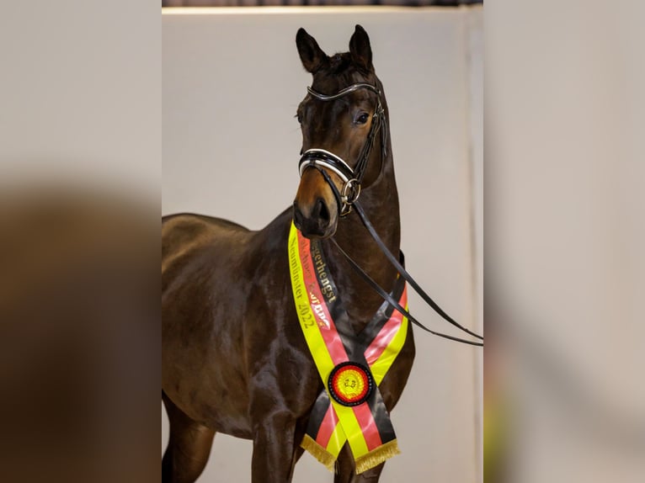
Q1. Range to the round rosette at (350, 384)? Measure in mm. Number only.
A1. 3326

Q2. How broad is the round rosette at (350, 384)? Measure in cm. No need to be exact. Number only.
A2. 16

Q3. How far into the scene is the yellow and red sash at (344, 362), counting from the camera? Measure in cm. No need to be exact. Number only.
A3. 332

